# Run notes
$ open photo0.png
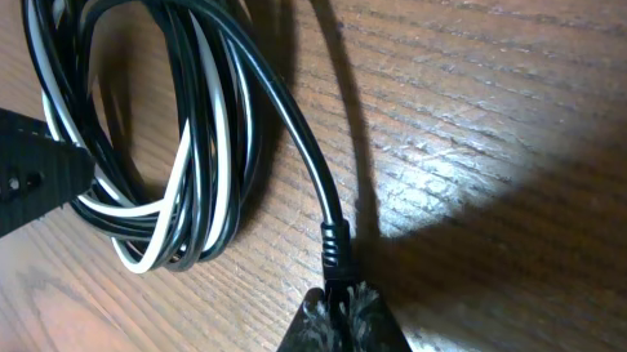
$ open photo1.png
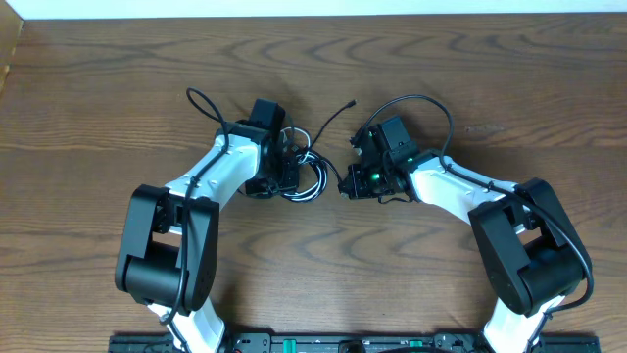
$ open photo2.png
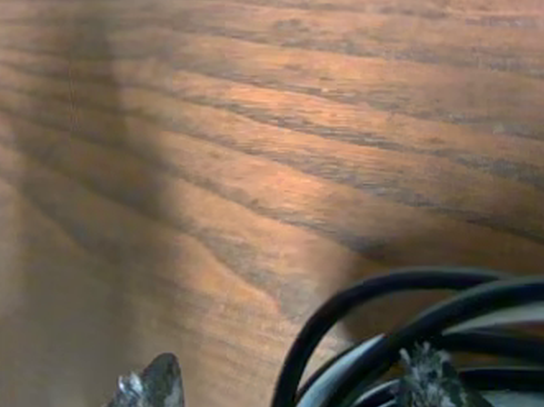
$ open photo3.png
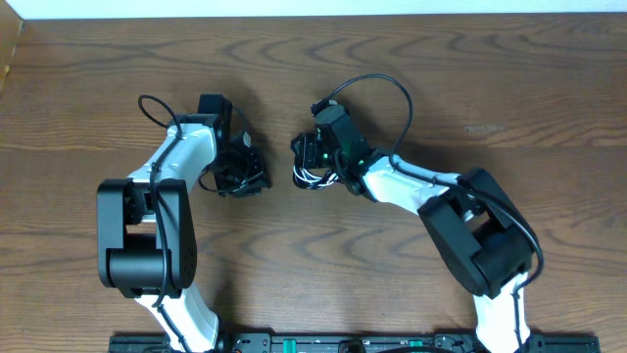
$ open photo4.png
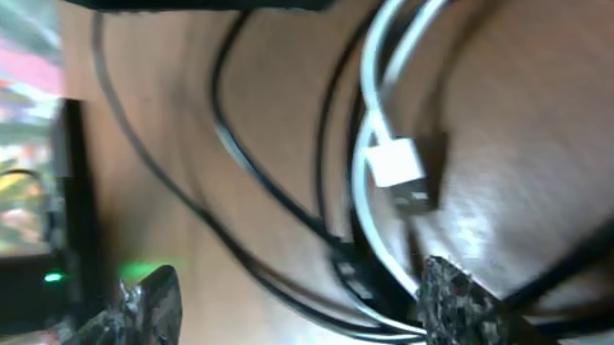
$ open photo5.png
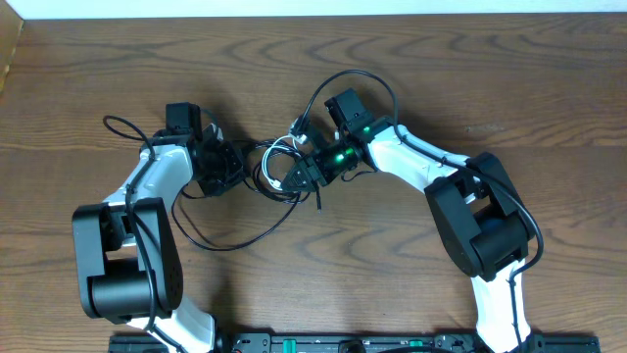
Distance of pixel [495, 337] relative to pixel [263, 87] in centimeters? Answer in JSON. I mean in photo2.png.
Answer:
{"value_cm": 9.1}
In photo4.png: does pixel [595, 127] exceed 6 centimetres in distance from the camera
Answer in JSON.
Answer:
{"value": true}
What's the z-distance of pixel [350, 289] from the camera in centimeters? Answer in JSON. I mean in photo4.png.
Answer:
{"value_cm": 15.9}
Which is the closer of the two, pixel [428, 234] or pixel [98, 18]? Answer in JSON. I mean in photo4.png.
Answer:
{"value": "pixel [428, 234]"}
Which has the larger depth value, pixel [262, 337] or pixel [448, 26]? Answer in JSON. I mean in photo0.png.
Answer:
{"value": "pixel [262, 337]"}
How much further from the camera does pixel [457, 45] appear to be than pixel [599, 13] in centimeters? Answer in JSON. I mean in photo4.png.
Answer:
{"value_cm": 2.7}
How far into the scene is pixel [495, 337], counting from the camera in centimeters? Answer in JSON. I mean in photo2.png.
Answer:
{"value_cm": 10.2}
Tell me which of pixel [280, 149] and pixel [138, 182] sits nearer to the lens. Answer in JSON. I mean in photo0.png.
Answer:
{"value": "pixel [280, 149]"}
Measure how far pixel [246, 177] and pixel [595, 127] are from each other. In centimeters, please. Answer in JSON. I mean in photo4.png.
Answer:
{"value_cm": 14.9}
